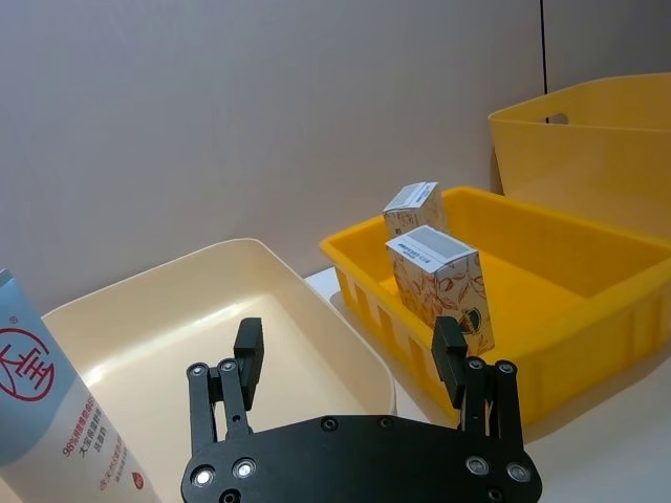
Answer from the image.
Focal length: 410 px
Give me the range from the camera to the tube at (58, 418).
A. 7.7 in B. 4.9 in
A
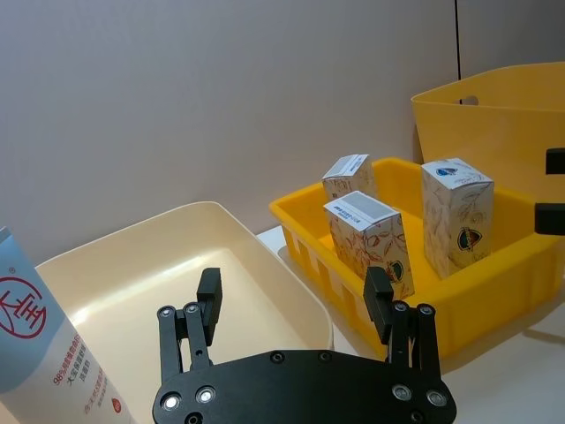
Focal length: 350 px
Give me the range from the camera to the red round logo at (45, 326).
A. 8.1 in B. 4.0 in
A
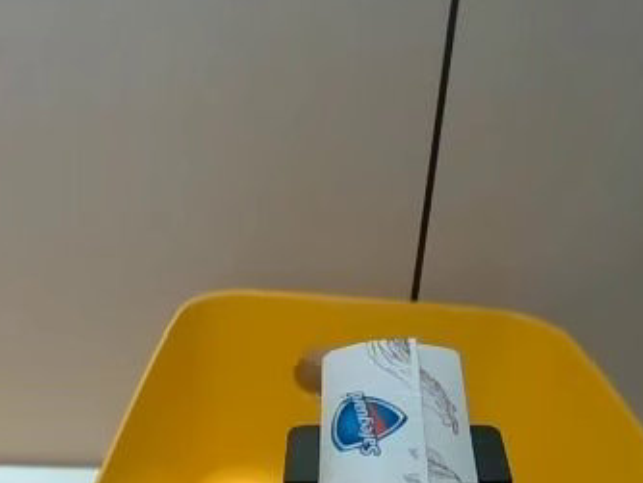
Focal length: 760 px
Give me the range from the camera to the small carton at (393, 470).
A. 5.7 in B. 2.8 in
A
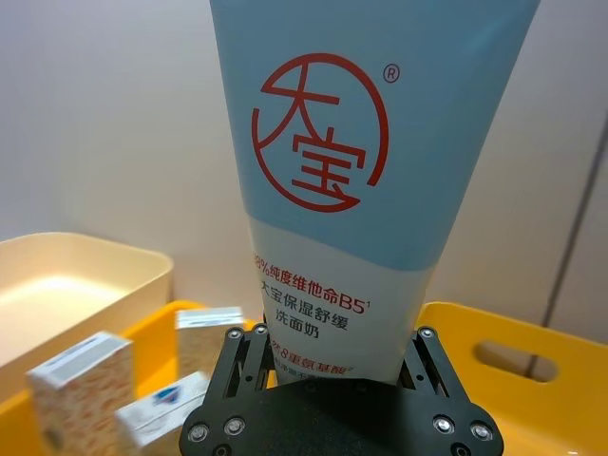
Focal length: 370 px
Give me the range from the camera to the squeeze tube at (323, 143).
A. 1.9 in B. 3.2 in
B
